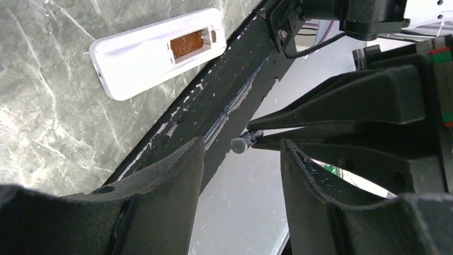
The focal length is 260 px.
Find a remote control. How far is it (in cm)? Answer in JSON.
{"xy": [156, 52], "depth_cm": 21.2}
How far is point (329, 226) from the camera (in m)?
0.06
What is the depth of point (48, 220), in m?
0.04
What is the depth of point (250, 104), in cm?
37.2
